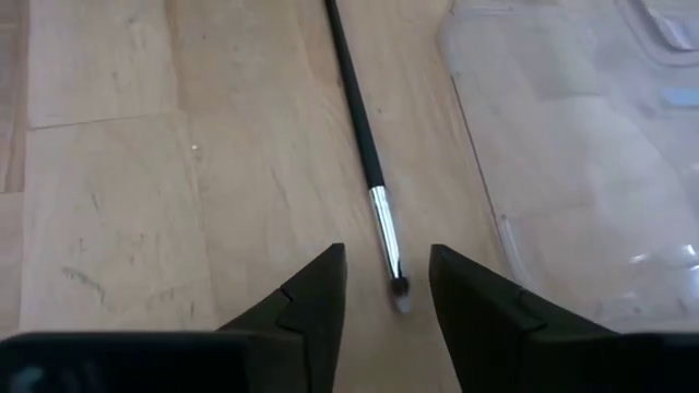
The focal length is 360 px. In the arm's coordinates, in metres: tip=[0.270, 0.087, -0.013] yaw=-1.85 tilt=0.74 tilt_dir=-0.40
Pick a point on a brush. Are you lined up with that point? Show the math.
Brush: at (366, 153)
Spot straight below the gripper: (386, 258)
Error right in the picture ≈ -0.006 m
Error up in the picture ≈ 0.036 m
Picture right, in the arm's axes = (cos(yaw), sin(yaw)) = (cos(-1.85), sin(-1.85)) = (-0.276, -0.961)
Picture up, in the arm's axes = (-sin(yaw), cos(yaw)) = (0.961, -0.276)
Move = error right × picture right + error up × picture up = -0.006 × (-0.276, -0.961) + 0.036 × (0.961, -0.276) = (0.036, -0.004) m
Target = tip + move = (0.270, 0.087) + (0.036, -0.004) = (0.306, 0.083) m
Length of the move = √(0.036² + (-0.004)²) = 0.036 m
Lined up (within 0.02 m)? 0.036 ≥ 0.02, so no
